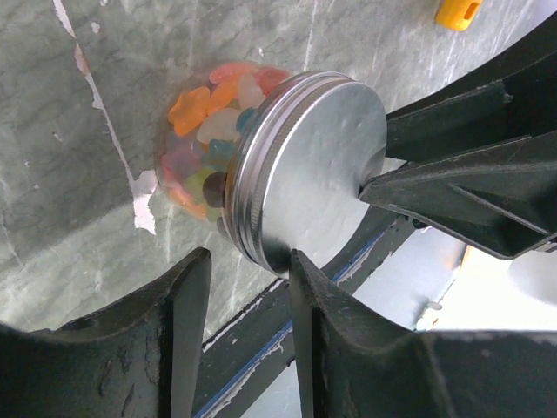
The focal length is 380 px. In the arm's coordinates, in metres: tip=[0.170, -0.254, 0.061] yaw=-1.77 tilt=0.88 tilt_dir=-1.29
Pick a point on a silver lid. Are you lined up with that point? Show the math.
Silver lid: pixel (312, 150)
Spot straight below the gripper: (248, 255)
Error right in the image ≈ 0.019 m
Error up in the image ≈ 0.043 m
Image right, in the arm's axes = (cos(yaw), sin(yaw)) = (cos(-1.77), sin(-1.77)) = (-0.198, -0.980)
Image up, in the arm's axes = (-sin(yaw), cos(yaw)) = (0.980, -0.198)
Move = error right * image right + error up * image up = 0.019 * (-0.198, -0.980) + 0.043 * (0.980, -0.198) = (0.038, -0.027) m
New position = tip + move = (0.170, -0.254) + (0.038, -0.027) = (0.208, -0.281) m
Length of the move = sqrt(0.038^2 + (-0.027)^2) = 0.047 m
Lined up (within 0.02 m)? 0.047 >= 0.02, so no
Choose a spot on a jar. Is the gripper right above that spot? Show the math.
Jar: pixel (271, 145)
Spot straight below the gripper: (248, 255)
Error right in the image ≈ 0.003 m
Error up in the image ≈ 0.046 m
Image right, in the arm's axes = (cos(yaw), sin(yaw)) = (cos(-1.77), sin(-1.77)) = (-0.198, -0.980)
Image up, in the arm's axes = (-sin(yaw), cos(yaw)) = (0.980, -0.198)
Move = error right * image right + error up * image up = 0.003 * (-0.198, -0.980) + 0.046 * (0.980, -0.198) = (0.044, -0.012) m
New position = tip + move = (0.170, -0.254) + (0.044, -0.012) = (0.214, -0.266) m
Length of the move = sqrt(0.044^2 + (-0.012)^2) = 0.046 m
Lined up (within 0.02 m)? 0.046 >= 0.02, so no
